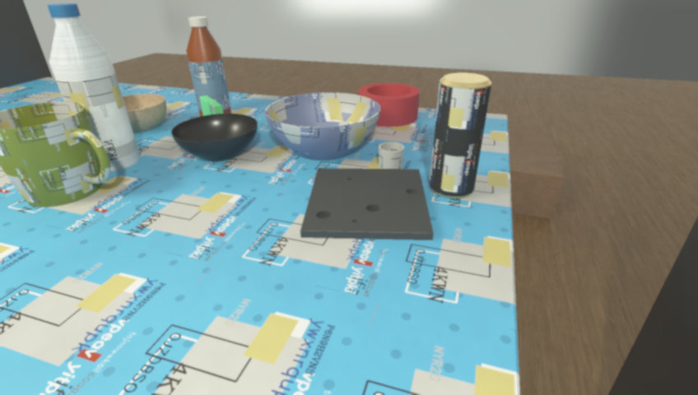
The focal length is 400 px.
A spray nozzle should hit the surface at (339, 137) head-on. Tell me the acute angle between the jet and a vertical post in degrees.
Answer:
68
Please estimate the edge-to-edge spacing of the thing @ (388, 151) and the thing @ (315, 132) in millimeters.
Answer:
24
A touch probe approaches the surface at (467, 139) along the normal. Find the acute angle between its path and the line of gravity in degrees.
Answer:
90
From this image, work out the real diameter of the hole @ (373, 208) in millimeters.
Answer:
16
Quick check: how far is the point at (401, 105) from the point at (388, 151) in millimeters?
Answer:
178
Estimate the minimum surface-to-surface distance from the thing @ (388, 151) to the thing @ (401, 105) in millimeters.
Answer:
139
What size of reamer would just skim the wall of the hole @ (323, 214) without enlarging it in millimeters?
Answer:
16
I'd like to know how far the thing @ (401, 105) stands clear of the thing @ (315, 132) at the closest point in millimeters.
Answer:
44
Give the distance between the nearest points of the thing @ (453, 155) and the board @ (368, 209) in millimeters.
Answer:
9
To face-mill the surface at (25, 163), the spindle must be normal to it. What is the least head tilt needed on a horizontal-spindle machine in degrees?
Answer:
3
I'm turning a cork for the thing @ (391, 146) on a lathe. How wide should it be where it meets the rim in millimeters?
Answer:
29
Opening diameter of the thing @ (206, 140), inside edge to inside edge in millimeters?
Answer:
117
